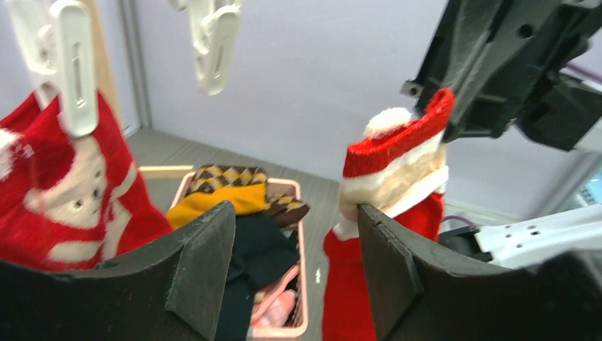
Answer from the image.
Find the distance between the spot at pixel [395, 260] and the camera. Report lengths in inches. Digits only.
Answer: 3.6
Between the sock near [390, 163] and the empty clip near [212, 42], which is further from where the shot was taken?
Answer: empty clip
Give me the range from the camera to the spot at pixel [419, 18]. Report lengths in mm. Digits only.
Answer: 562
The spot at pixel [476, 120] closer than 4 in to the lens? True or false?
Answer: False.
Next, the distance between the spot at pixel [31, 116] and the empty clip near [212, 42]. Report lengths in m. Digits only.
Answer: 0.086
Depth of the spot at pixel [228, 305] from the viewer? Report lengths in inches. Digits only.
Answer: 14.2
